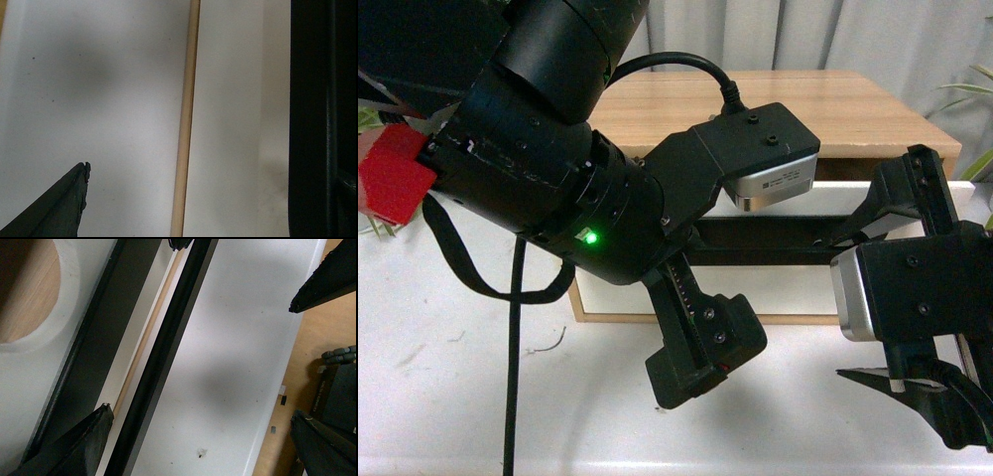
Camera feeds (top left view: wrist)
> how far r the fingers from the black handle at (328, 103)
5.3 centimetres
